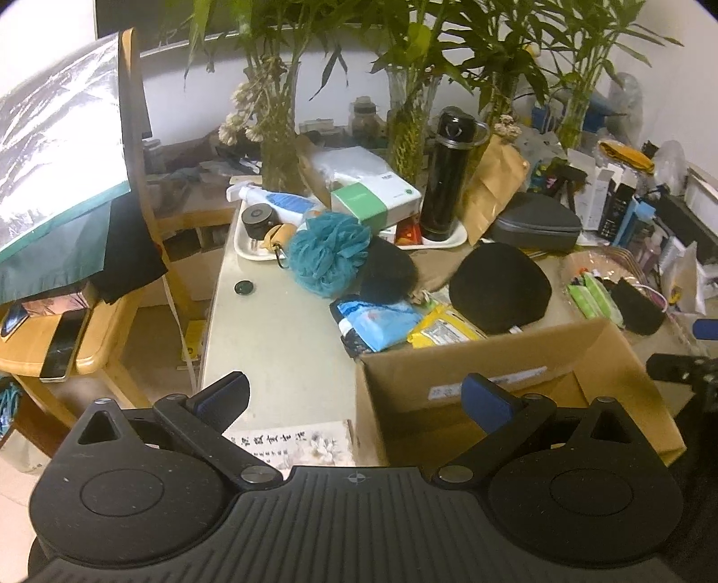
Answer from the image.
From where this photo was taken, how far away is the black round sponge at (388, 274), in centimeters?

43.2 centimeters

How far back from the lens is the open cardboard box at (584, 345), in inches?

11.2 inches

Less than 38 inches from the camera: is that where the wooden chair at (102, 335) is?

yes

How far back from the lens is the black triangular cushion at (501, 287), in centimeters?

40.4 centimeters

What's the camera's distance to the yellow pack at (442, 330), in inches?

16.0 inches

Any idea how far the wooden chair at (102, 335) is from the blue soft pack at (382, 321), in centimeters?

46.2 centimeters

